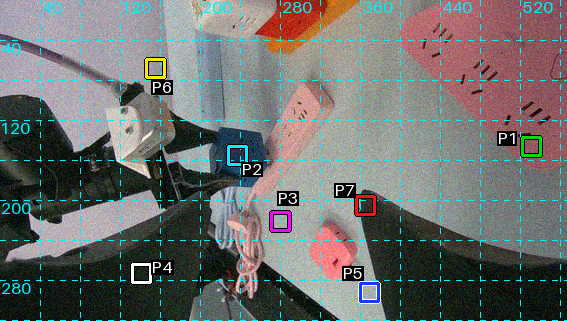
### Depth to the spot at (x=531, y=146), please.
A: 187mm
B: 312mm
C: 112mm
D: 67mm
A

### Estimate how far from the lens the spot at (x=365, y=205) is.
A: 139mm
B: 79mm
A

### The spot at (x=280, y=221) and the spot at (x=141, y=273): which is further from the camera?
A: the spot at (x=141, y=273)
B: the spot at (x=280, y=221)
B

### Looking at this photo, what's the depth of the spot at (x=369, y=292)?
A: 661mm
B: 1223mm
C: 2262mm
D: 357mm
D

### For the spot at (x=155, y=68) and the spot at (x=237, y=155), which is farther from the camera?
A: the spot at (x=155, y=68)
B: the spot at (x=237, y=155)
A

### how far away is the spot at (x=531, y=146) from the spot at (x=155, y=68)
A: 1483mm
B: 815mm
B

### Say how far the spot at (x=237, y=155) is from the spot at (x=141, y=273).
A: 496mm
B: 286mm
B

